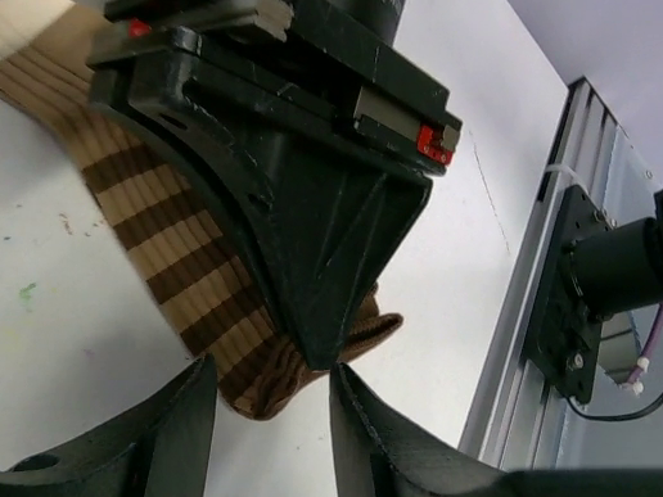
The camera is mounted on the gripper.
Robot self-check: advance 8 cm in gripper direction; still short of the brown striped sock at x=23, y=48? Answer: Yep.
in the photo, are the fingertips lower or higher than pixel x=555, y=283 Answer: Lower.
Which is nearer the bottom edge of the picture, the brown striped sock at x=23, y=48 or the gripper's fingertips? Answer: The gripper's fingertips.
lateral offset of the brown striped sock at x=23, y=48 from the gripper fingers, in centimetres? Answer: 10.1 cm left.
